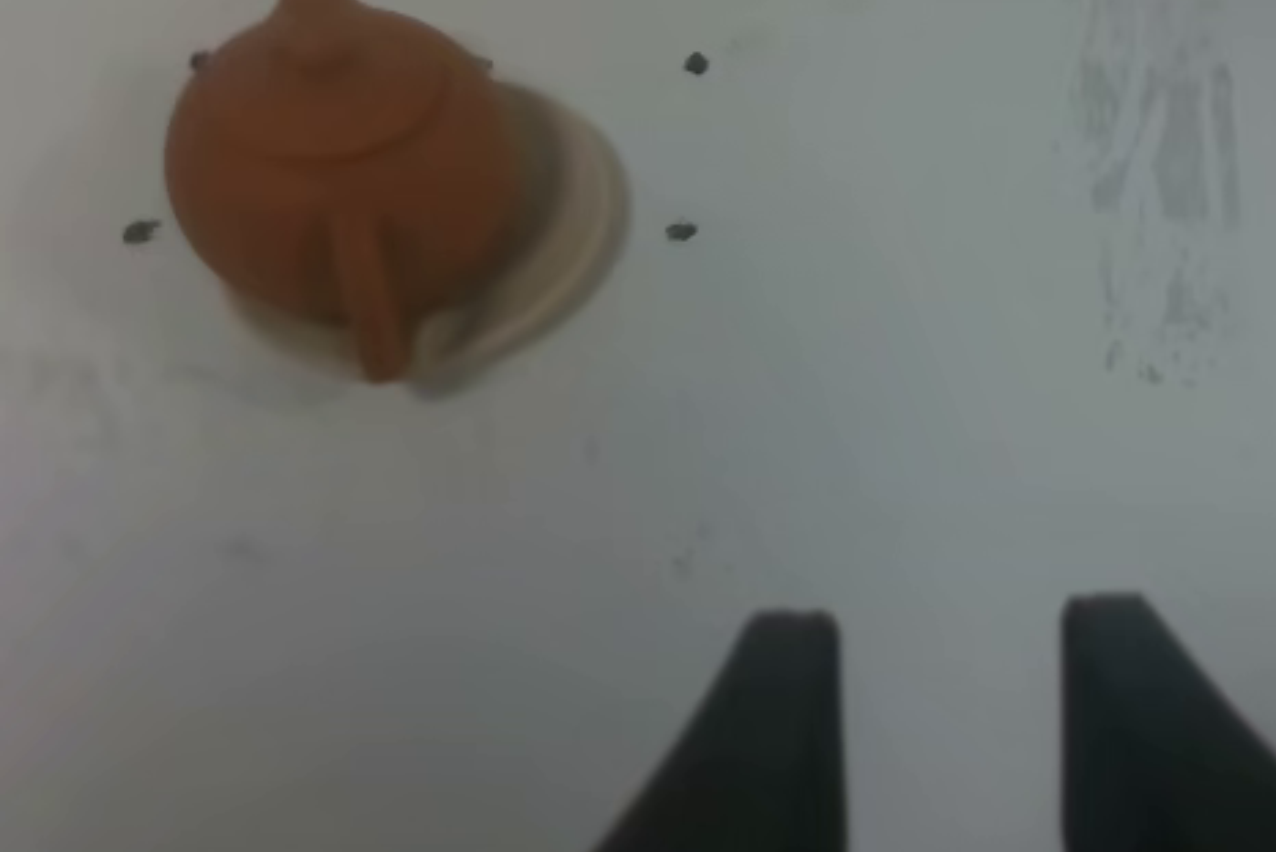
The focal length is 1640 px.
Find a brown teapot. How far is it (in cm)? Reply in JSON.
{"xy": [343, 182], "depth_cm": 40.7}
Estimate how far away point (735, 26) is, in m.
0.534
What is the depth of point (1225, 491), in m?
0.410
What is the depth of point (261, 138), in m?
0.409
